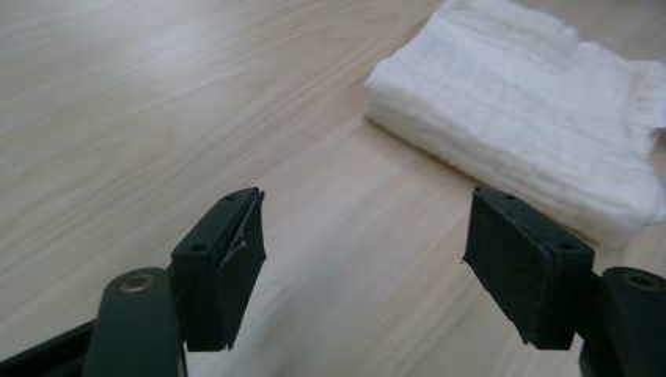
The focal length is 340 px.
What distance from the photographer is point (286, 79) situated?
0.21 m

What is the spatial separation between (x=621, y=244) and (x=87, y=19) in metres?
0.34

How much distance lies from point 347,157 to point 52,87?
0.557ft

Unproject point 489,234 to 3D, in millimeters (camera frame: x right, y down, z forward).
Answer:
(41, 12, 89)

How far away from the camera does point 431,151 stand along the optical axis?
0.613ft

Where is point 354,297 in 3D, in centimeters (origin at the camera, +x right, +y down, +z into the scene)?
(0.9, 4.7, 14.7)

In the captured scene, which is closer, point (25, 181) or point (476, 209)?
point (476, 209)

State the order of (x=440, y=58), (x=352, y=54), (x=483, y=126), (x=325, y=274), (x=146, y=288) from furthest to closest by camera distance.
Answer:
1. (x=352, y=54)
2. (x=440, y=58)
3. (x=483, y=126)
4. (x=325, y=274)
5. (x=146, y=288)

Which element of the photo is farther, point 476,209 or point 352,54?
point 352,54

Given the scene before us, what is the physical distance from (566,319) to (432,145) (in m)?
0.12

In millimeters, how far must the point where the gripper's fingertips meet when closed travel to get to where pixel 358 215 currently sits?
54

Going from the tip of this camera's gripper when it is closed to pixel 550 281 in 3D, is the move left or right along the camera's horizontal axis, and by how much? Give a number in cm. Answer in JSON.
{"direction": "right", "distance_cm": 3.4}

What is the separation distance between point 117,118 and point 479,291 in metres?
0.20

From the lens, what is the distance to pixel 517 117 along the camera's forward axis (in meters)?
0.18

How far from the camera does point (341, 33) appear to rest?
23.8 cm

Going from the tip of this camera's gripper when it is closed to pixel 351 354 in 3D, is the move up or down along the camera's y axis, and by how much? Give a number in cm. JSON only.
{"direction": "down", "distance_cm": 5.9}

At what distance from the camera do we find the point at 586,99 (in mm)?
204

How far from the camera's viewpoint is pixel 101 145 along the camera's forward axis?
173 millimetres

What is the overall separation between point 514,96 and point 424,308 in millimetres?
129

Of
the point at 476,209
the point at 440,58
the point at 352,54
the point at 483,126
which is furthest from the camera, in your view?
the point at 352,54

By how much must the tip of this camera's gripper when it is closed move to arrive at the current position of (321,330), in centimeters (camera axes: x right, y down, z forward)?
(-1.5, 5.1, 2.6)

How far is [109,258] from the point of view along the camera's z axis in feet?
0.48

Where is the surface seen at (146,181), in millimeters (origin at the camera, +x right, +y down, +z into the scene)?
(-91, -4, 166)

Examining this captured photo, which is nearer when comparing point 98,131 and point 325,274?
point 325,274

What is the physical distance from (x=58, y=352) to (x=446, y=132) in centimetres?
16.8

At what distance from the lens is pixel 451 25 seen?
0.22 m

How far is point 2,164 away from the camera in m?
0.16
